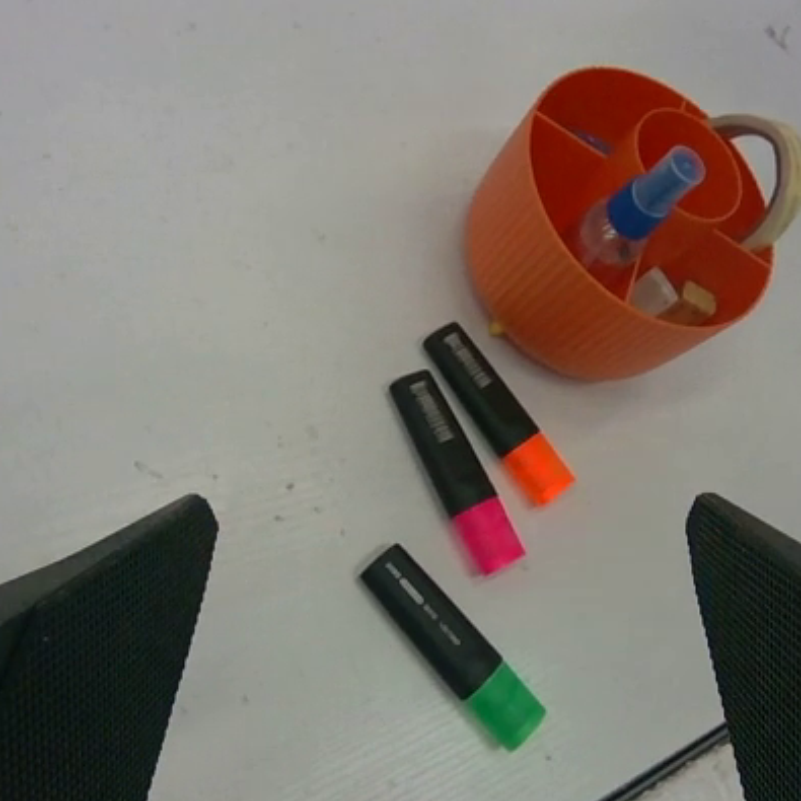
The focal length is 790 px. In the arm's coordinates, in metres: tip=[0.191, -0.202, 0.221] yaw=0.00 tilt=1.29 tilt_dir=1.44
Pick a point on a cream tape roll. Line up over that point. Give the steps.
Cream tape roll: at (781, 159)
Spot straight below the gripper: (247, 673)
Offset right in the picture: about 0.206 m
Offset up in the picture: about 0.238 m
Picture right, in the arm's axes = (cos(yaw), sin(yaw)) = (cos(0.00), sin(0.00)) = (1.000, 0.000)
Picture up, in the arm's axes = (-sin(yaw), cos(yaw)) = (0.000, 1.000)
Move = offset right * picture right + offset up * picture up = 0.206 * (1.000, 0.000) + 0.238 * (0.000, 1.000) = (0.206, 0.238) m
New position = tip + move = (0.191, -0.202) + (0.206, 0.238) = (0.397, 0.036) m
Length of the move = sqrt(0.206^2 + 0.238^2) = 0.315 m
Lined up already (within 0.02 m)? 0.315 >= 0.02, so no
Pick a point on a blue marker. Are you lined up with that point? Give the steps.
Blue marker: at (656, 185)
Spot straight below the gripper: (247, 673)
Offset right in the picture: about 0.113 m
Offset up in the picture: about 0.176 m
Picture right, in the arm's axes = (cos(yaw), sin(yaw)) = (cos(0.00), sin(0.00)) = (1.000, 0.000)
Picture up, in the arm's axes = (-sin(yaw), cos(yaw)) = (0.000, 1.000)
Move = offset right * picture right + offset up * picture up = 0.113 * (1.000, 0.000) + 0.176 * (0.000, 1.000) = (0.113, 0.176) m
New position = tip + move = (0.191, -0.202) + (0.113, 0.176) = (0.304, -0.026) m
Length of the move = sqrt(0.113^2 + 0.176^2) = 0.209 m
Lined up (within 0.02 m)? 0.209 >= 0.02, so no
